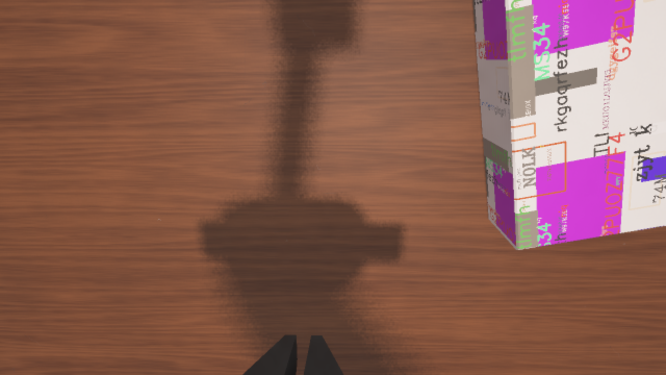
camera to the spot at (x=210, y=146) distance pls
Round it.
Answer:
19 centimeters.
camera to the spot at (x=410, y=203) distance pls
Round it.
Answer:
19 centimeters.
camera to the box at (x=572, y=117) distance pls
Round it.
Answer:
14 centimeters.
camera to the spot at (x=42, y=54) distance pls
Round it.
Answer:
17 centimeters.
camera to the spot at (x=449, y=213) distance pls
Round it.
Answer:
20 centimeters.
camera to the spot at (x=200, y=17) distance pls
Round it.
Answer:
17 centimeters.
